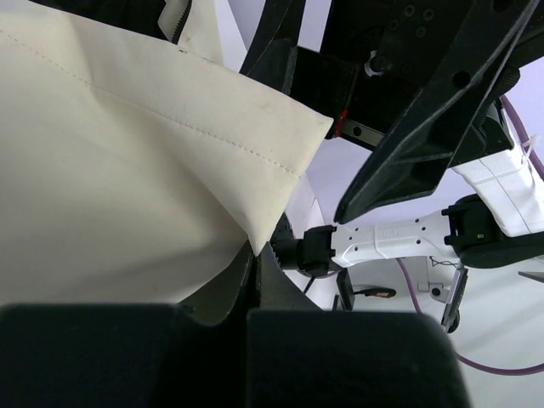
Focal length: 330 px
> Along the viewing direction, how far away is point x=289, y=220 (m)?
Its depth is about 0.767 meters.
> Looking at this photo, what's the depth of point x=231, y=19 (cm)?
About 63.1 centimeters from the camera.
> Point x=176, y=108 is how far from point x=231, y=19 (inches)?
Looks like 23.9 inches.
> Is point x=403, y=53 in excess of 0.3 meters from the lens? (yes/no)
No.
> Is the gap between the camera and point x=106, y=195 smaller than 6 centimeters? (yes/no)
No.
